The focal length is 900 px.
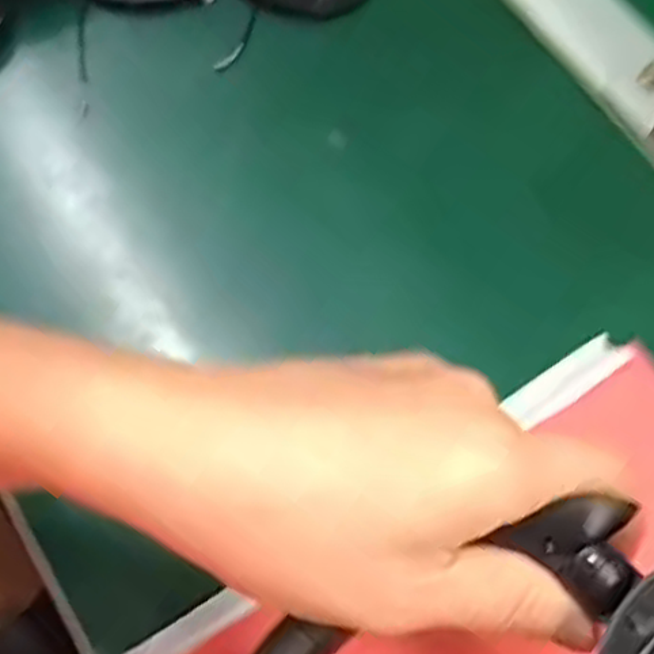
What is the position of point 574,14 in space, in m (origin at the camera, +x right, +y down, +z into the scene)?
(0.111, -0.140, 0.429)

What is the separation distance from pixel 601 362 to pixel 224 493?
0.198m

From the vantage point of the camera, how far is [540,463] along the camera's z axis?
21.2cm

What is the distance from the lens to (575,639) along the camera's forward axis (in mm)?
217

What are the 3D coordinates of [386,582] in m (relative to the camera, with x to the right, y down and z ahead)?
(0.013, 0.057, 0.199)

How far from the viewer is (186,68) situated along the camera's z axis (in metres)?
0.409

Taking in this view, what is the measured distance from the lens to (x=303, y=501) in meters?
0.197

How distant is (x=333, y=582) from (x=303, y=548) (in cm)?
1.0

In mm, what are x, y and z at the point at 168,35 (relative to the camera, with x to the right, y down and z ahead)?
(-72, -130, 416)

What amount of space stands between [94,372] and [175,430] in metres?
0.028

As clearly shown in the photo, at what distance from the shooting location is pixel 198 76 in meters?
0.408

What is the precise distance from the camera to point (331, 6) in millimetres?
422

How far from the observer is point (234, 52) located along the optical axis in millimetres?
415

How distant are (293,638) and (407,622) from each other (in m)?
0.040

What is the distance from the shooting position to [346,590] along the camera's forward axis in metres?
0.199

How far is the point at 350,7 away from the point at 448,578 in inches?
11.72

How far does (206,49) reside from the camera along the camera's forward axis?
0.414 m

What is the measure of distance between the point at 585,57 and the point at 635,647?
28.8 cm
